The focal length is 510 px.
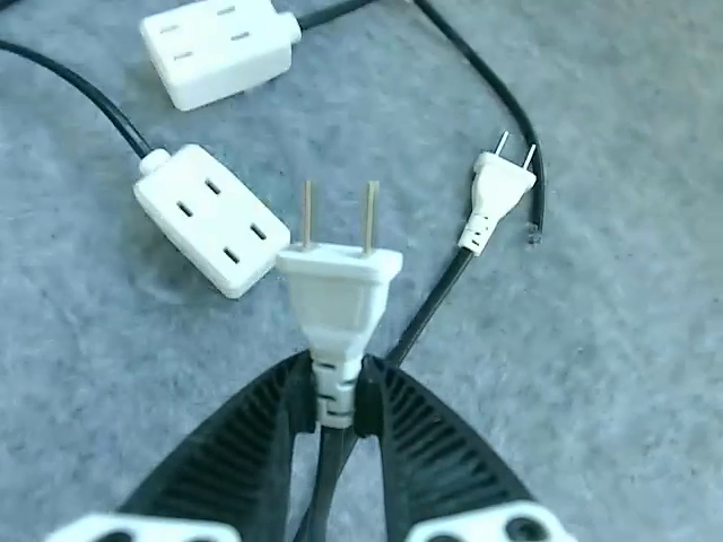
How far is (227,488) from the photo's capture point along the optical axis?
84 millimetres

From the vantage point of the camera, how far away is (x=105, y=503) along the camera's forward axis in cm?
16.3

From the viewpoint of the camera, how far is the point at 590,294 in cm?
20.7

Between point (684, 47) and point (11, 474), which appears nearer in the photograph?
point (11, 474)

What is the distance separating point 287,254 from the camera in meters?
0.11

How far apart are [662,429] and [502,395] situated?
0.215 feet

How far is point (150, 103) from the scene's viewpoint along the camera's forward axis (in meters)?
0.20

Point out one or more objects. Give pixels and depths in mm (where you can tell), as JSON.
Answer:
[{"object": "black cord", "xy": [424, 311]}, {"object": "loose plug", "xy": [497, 186], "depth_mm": 201}]

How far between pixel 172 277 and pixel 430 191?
104 millimetres

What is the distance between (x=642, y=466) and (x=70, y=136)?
0.25 meters

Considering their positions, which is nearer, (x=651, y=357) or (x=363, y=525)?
(x=363, y=525)

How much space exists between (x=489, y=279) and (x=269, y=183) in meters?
0.09

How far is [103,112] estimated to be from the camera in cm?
19.1

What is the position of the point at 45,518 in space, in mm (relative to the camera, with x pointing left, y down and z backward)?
(103, 78, -159)

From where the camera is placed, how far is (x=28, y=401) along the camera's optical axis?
166mm

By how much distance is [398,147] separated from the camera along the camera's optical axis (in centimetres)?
20.8

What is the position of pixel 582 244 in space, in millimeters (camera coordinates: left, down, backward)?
(-86, -11, -212)

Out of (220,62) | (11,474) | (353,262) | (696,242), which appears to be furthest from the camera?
(696,242)
